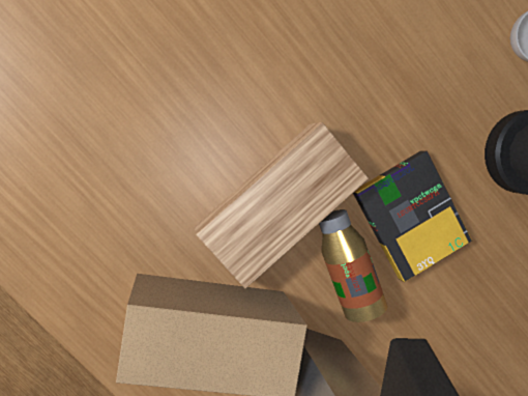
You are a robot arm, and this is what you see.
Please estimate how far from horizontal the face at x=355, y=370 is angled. 90°.
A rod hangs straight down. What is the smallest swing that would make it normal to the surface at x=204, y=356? 0°.
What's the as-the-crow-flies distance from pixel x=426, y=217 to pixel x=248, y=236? 8 in.
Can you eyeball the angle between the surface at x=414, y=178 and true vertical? 90°.
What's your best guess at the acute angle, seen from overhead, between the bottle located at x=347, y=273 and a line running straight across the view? 70°.
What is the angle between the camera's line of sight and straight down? 13°.
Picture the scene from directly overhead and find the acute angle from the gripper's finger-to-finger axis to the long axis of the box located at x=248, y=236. 42°.
